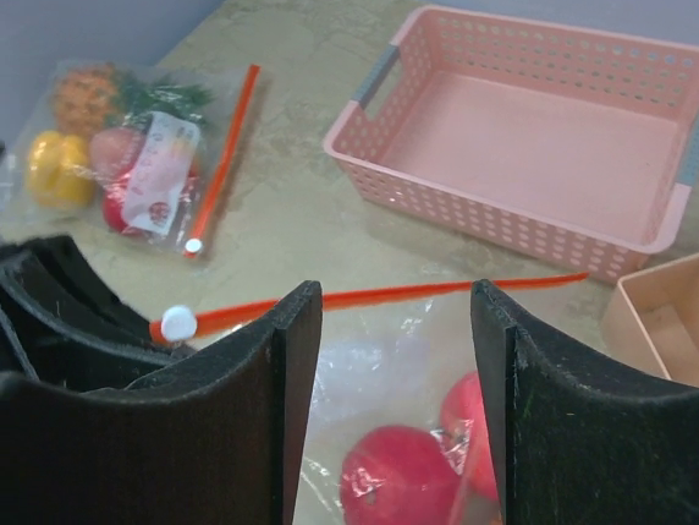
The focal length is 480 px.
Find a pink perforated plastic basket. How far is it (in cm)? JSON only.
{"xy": [546, 140], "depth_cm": 48.9}
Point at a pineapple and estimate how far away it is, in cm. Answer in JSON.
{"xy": [86, 96], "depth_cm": 54.1}
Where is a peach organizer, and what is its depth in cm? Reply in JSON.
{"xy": [693, 320], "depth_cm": 35.5}
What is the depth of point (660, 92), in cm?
45.1
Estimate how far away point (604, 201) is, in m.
0.443
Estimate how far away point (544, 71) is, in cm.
49.6
